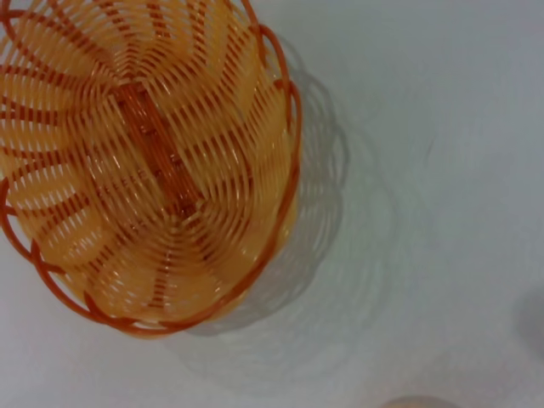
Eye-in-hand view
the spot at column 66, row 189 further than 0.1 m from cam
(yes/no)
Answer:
yes
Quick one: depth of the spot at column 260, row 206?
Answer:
about 0.223 m
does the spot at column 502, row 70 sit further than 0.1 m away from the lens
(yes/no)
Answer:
yes
